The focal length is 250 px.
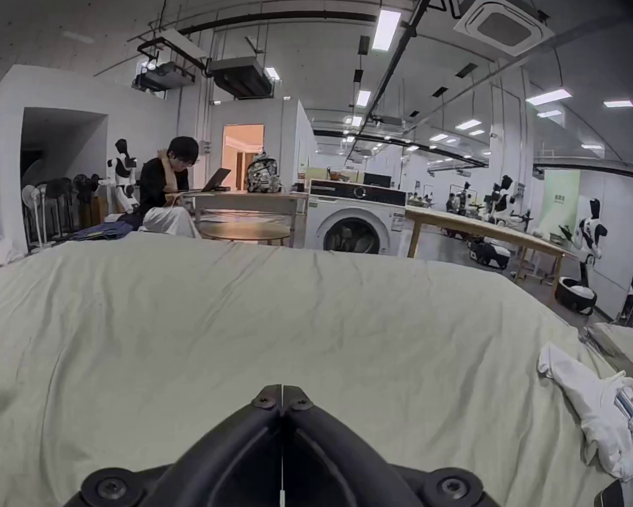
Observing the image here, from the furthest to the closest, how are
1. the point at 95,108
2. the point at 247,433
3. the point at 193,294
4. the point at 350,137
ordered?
the point at 350,137
the point at 95,108
the point at 193,294
the point at 247,433

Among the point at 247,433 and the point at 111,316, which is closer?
the point at 247,433

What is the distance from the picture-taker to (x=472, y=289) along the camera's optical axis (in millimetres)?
700

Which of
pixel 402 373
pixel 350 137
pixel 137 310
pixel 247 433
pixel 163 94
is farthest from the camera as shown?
pixel 350 137

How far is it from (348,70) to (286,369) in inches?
347.65

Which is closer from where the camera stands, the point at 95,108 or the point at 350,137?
the point at 95,108

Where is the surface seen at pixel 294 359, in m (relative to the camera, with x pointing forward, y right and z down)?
(0.341, -0.030, 0.156)

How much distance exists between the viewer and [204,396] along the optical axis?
24.6cm

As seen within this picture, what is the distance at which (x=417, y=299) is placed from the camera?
582mm

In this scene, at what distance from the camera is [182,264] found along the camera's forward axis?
644 millimetres

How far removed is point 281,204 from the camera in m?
1.601

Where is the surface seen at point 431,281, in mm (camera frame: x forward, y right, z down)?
(718, 359, 80)

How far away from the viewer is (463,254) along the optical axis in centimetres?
468.9

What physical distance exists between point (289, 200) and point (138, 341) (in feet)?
4.511

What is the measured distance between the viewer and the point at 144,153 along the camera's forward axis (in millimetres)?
4389

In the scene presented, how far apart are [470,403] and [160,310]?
1.823ft

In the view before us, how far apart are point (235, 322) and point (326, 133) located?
8.362 meters

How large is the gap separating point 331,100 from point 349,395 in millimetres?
8731

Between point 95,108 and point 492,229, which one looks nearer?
point 492,229

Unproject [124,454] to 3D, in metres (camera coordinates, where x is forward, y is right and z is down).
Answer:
(0.137, -0.190, 0.202)

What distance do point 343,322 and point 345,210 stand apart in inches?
42.17

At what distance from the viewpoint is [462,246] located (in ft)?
17.355

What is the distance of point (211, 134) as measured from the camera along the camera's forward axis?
19.285 ft
